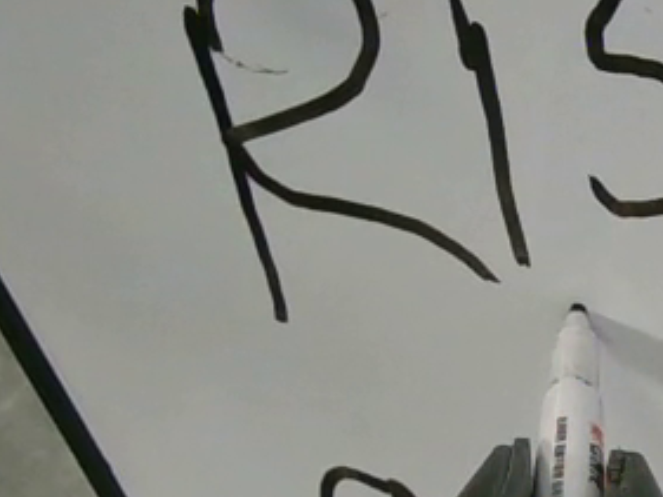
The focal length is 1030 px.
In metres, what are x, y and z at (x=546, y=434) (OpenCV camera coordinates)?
(0.031, 0.027, 0.145)

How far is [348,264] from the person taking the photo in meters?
0.199

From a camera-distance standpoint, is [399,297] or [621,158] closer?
[621,158]

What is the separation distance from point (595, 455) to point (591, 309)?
0.178 feet

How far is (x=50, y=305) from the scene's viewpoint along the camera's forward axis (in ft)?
0.724

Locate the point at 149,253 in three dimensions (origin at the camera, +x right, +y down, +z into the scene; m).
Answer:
(-0.033, 0.001, 0.210)

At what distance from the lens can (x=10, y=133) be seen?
20.8 centimetres

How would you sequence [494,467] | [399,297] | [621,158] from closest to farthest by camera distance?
1. [494,467]
2. [621,158]
3. [399,297]

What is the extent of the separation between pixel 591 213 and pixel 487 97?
27mm

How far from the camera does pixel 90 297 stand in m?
0.218

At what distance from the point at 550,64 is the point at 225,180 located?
0.064 meters

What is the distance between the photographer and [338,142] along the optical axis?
0.190m

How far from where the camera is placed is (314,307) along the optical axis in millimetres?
205

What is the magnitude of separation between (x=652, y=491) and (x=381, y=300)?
92mm

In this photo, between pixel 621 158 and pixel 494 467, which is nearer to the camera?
pixel 494 467

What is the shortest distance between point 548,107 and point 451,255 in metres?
0.034

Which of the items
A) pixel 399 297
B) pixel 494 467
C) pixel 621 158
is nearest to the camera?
pixel 494 467

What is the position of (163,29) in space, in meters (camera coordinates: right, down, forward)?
(-0.027, -0.037, 0.192)

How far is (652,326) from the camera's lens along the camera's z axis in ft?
0.606

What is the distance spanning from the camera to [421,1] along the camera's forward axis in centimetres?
17.7

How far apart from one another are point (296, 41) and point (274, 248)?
39 mm

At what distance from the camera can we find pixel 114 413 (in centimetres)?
22.8

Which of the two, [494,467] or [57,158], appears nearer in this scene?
[494,467]
